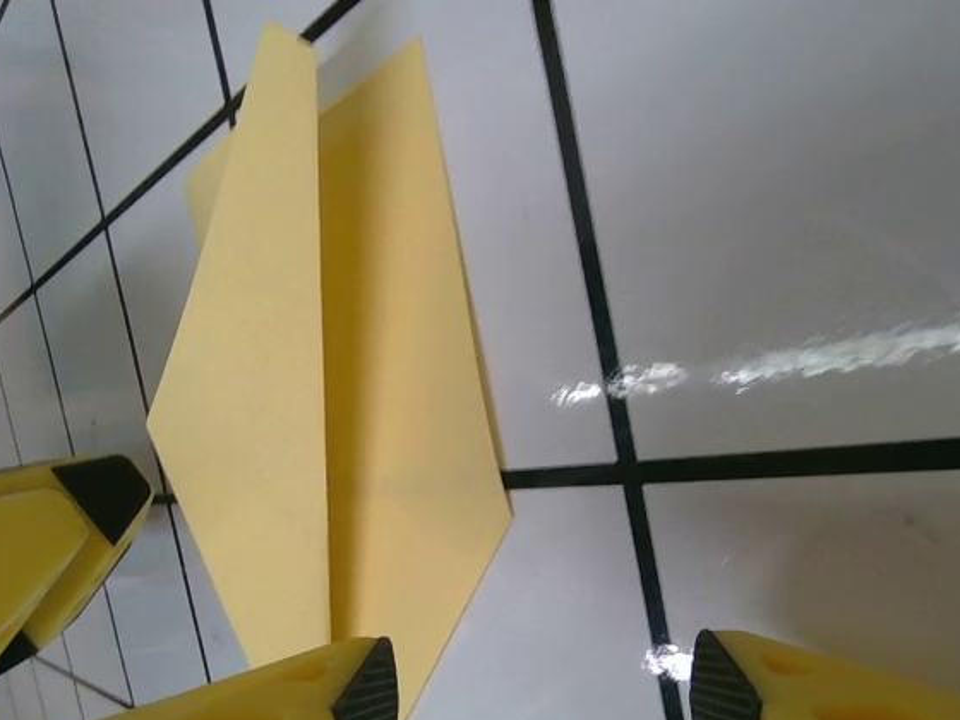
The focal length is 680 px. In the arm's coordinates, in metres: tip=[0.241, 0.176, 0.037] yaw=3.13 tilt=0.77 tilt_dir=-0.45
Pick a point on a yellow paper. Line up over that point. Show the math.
Yellow paper: pixel (239, 407)
Going straight down, the gripper lands at: (651, 601)
Error right in the picture ~ -0.091 m
Error up in the picture ~ 0.028 m
Picture right, in the arm's axes = (cos(yaw), sin(yaw)) = (cos(3.13), sin(3.13)) = (-1.000, 0.012)
Picture up, in the arm's axes = (-sin(yaw), cos(yaw)) = (-0.012, -1.000)
Move = error right * picture right + error up * picture up = -0.091 * (-1.000, 0.012) + 0.028 * (-0.012, -1.000) = (0.091, -0.029) m
New position = tip + move = (0.241, 0.176) + (0.091, -0.029) = (0.332, 0.147) m
Length of the move = sqrt(0.091**2 + (-0.029)**2) = 0.096 m
Lined up to begin with (within 0.02 m)? 0.096 >= 0.02, so no
